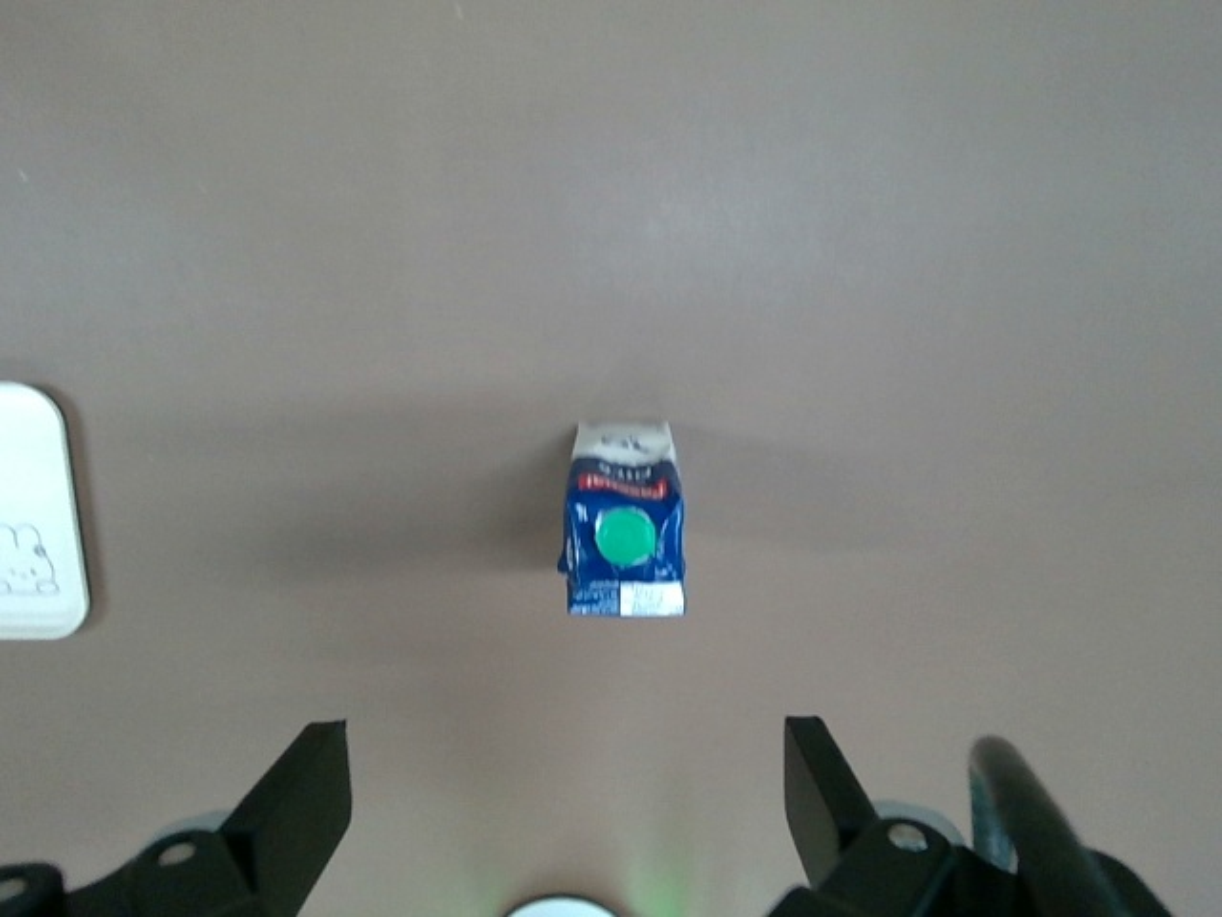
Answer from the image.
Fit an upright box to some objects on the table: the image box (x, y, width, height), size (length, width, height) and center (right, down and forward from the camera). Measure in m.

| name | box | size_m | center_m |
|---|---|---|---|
| blue milk carton | [558, 422, 127, 195] | [0.087, 0.072, 0.206] | [0.007, 0.029, 0.518] |

